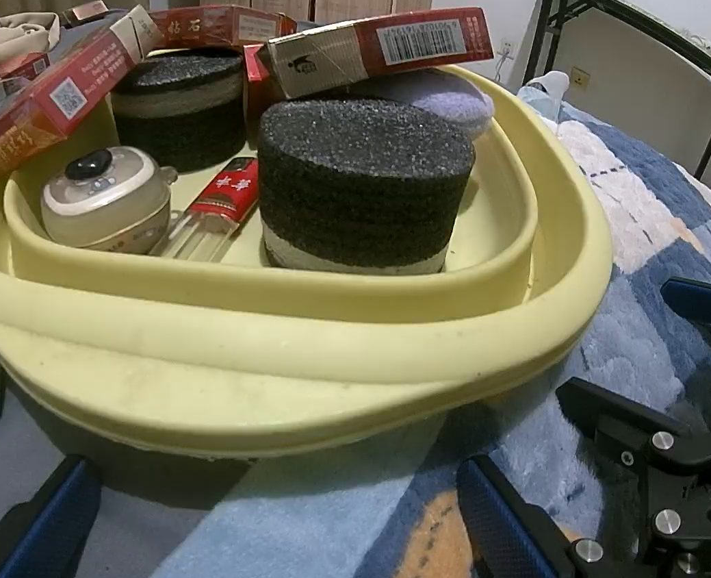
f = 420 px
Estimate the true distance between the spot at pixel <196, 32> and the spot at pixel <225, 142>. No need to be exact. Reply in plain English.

Best guess: 6 centimetres.

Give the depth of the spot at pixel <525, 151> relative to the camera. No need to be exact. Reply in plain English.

Roughly 17 centimetres from the viewpoint.

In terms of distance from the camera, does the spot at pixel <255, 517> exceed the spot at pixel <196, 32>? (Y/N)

N

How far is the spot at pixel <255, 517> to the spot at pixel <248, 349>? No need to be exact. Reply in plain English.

Looks like 4 centimetres.

